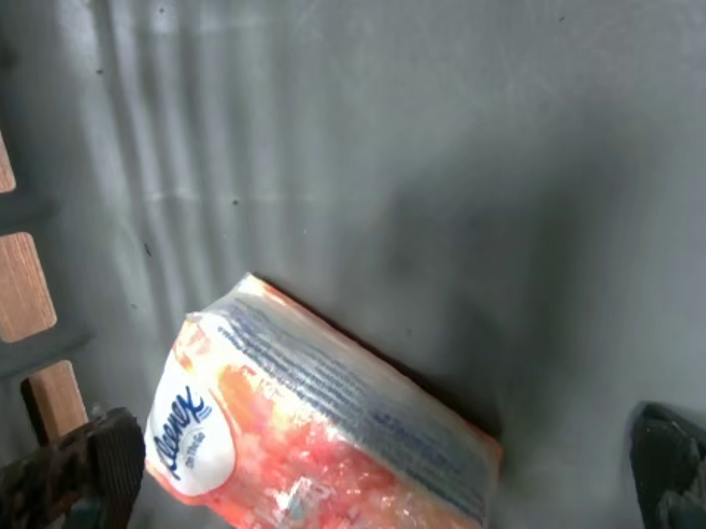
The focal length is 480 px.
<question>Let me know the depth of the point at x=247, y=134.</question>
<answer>I'd estimate 4.2 inches.</answer>
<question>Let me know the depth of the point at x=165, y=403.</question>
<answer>I'd estimate 4.1 inches.</answer>
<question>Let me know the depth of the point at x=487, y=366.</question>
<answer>I'd estimate 4.0 inches.</answer>
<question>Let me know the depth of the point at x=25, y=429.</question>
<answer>I'd estimate 4.9 inches.</answer>
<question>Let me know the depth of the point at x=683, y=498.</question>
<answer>I'd estimate 2.8 inches.</answer>
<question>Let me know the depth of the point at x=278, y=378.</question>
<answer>I'd estimate 3.7 inches.</answer>
